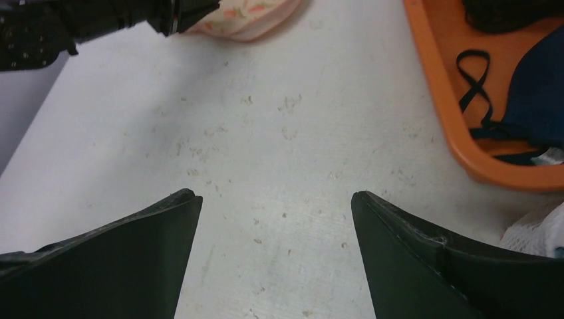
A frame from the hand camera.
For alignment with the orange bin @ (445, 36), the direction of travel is right.
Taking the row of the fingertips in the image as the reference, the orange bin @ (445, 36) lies above it.
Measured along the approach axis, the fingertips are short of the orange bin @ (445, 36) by 26.7 centimeters.
